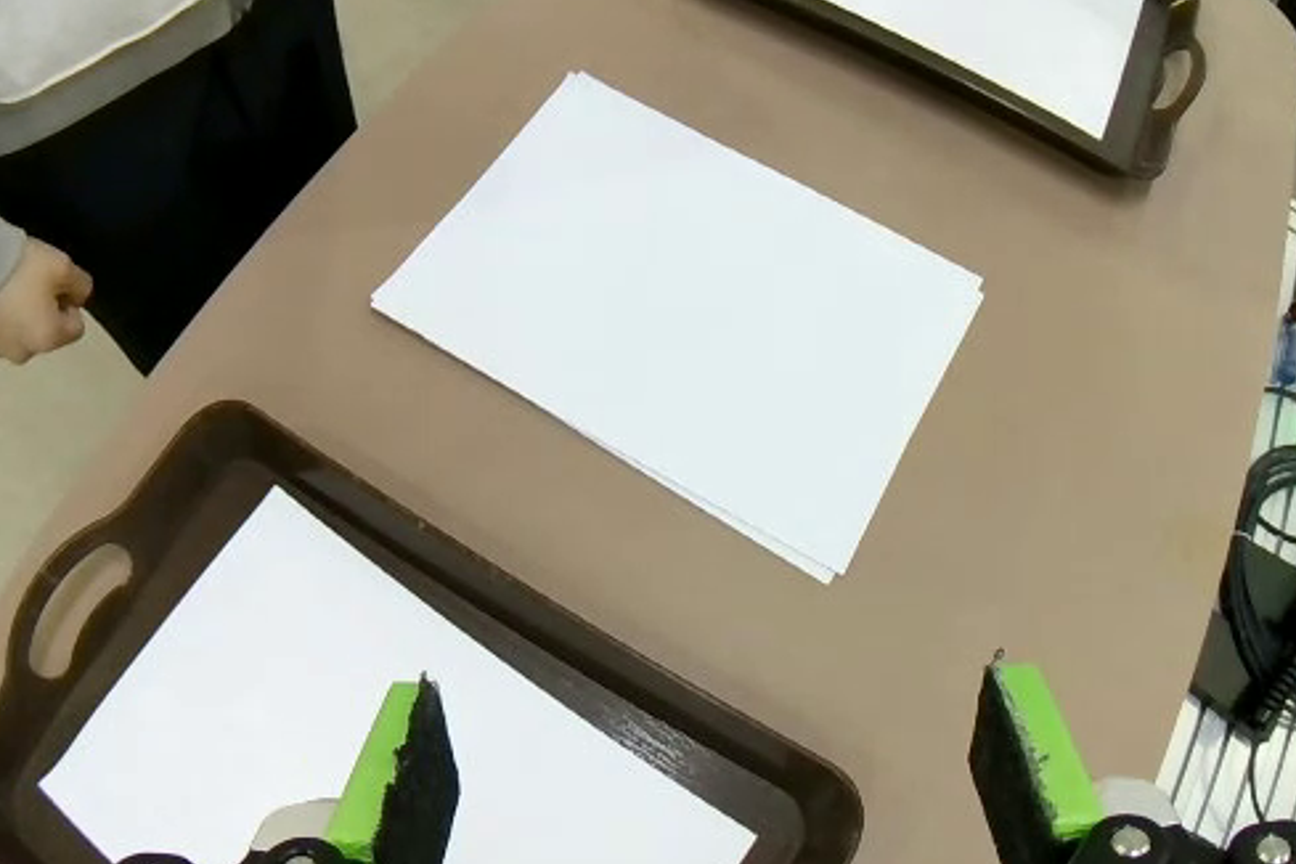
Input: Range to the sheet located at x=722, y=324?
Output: roughly 536 millimetres
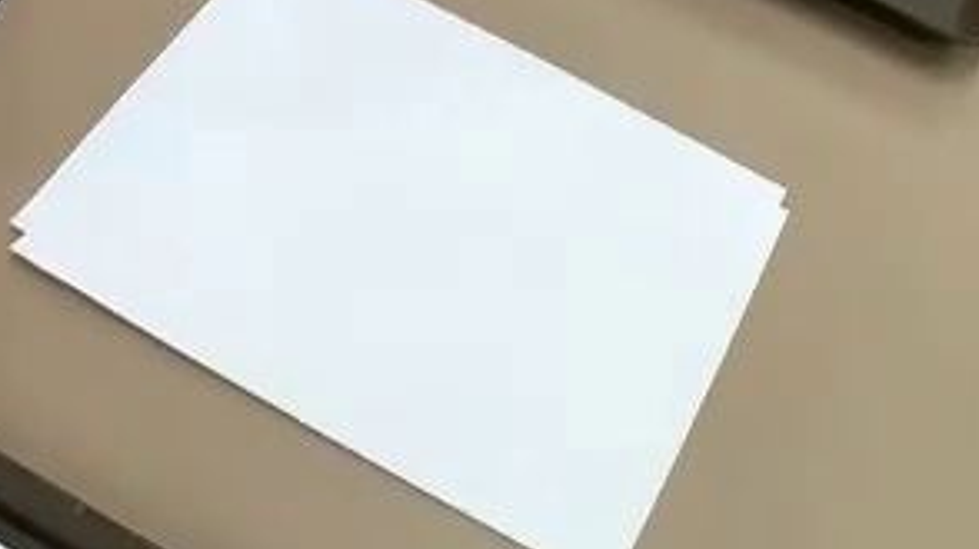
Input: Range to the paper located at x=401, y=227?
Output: roughly 538 millimetres
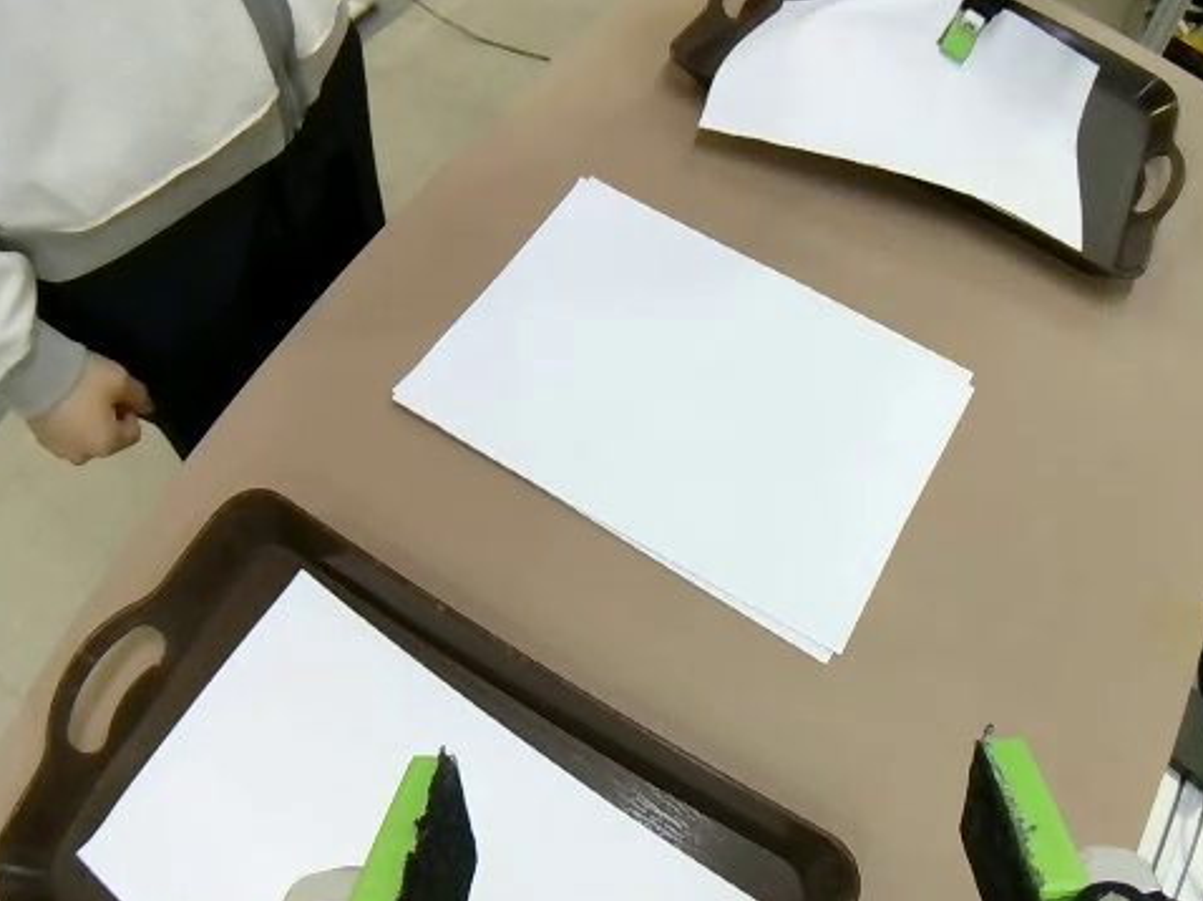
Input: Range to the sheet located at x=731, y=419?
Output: roughly 535 millimetres
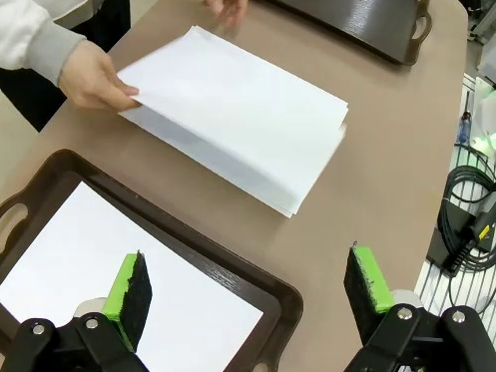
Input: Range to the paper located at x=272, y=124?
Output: roughly 536 millimetres
